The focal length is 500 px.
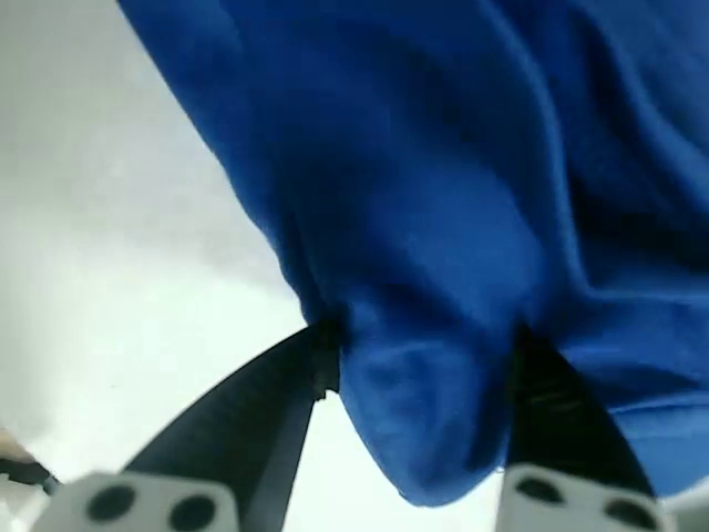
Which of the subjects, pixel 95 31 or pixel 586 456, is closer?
pixel 586 456

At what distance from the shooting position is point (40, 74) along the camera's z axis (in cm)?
11.7

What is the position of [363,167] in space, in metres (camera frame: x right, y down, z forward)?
(0.000, -0.023, 0.114)

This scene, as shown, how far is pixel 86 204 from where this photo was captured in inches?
5.16

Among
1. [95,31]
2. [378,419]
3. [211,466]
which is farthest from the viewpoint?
[378,419]

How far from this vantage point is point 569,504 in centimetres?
7.2

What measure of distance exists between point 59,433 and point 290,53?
158mm

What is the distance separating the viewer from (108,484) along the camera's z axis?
73 millimetres

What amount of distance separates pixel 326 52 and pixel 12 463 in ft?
0.642

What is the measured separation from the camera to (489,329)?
0.127m

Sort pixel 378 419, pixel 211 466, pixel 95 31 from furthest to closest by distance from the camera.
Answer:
pixel 378 419 > pixel 95 31 > pixel 211 466

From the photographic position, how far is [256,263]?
0.132 m

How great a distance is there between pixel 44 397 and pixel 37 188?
3.08 inches

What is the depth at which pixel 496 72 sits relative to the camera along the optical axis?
0.099 metres

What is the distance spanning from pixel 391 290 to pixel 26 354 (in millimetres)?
123

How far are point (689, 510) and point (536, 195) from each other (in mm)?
112

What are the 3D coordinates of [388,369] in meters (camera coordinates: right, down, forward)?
(0.006, 0.028, 0.135)

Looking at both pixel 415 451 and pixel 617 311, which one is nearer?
pixel 617 311

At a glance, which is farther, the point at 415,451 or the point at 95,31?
the point at 415,451

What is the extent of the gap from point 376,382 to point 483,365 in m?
0.029

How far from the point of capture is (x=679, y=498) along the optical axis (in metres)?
0.145

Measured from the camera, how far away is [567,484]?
0.075 m

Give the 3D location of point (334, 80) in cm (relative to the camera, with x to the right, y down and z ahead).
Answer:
(-0.7, -3.9, 10.5)
